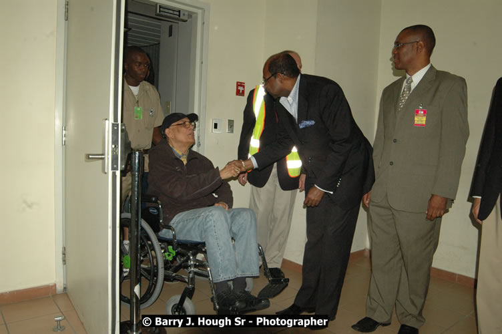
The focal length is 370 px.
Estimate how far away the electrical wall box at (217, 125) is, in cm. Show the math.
Endpoints: (216, 118), (216, 133)
Actual span ≈ 12.8 cm
Apparent span = 133 − 118 = 15 px
Distance from the camera = focal length × actual span / apparent span = 370 × 12.8 / 15 = 315.7 cm
